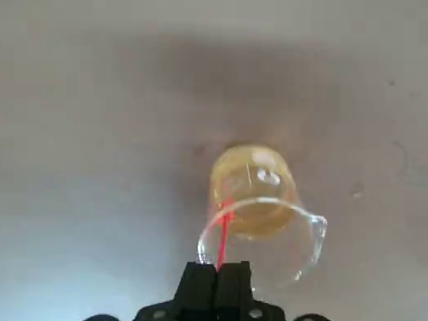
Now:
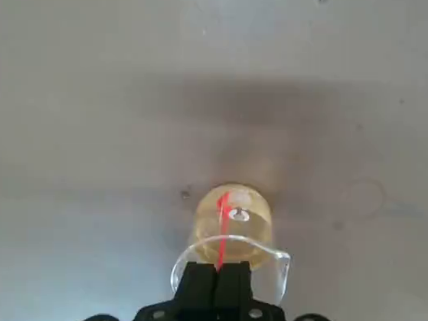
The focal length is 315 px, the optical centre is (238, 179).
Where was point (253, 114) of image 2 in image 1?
[276, 65]
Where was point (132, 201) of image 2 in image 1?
[137, 162]
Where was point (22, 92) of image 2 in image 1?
[4, 31]
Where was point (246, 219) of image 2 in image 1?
[272, 180]
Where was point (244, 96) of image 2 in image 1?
[267, 44]
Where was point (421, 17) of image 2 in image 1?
out of view
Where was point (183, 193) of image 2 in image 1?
[195, 151]
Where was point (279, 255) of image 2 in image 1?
[314, 219]
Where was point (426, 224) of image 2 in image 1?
out of view
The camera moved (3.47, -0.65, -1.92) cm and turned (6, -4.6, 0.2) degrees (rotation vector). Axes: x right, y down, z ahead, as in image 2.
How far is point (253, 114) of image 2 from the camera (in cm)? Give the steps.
In image 1: (276, 65)
Lens distortion: small
Without the rotation = (276, 65) rotated by (-6, 4.6, -0.2) degrees = (300, 100)
Shift in x = 300 - 253 = 47 px
Pixels from centre = 300 - 238 = 62 px
Depth = (focal length × move right - pixels from centre × move ahead) / shift = (315 × 3.47 - 62 × (-1.92)) / 47 = (1093.05 - (-119.04)) / 47 = 1212.09 / 47 = 25.8 cm
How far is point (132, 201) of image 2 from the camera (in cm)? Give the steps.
In image 1: (137, 162)
Lens distortion: small
Without the rotation = (137, 162) rotated by (-6, 4.6, -0.2) degrees = (164, 195)
Shift in x = 164 - 132 = 32 px
Pixels from centre = 164 - 238 = -74 px
Depth = (focal length × move right - pixels from centre × move ahead) / shift = (315 × 3.47 - (-74) × (-1.92)) / 32 = (1093.05 - 142.08) / 32 = 950.97 / 32 = 29.7 cm
